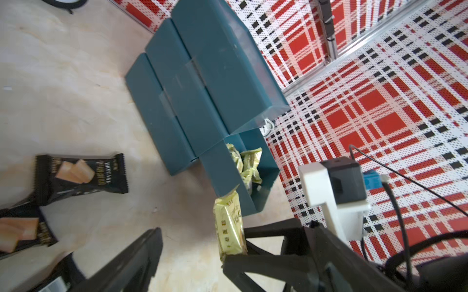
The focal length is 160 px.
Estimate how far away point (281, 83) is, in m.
0.880
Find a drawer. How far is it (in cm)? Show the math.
Location: (160, 119)
Edges: (133, 64), (184, 169)
Size in the image = √((184 - 133)² + (169 - 64)²) = 117 px
Physical size ≈ 20.1 cm
Distance = focal length · physical size / size in the image = 160 · 20.1 / 117 = 27.5 cm
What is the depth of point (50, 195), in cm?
17.0
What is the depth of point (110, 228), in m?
0.208
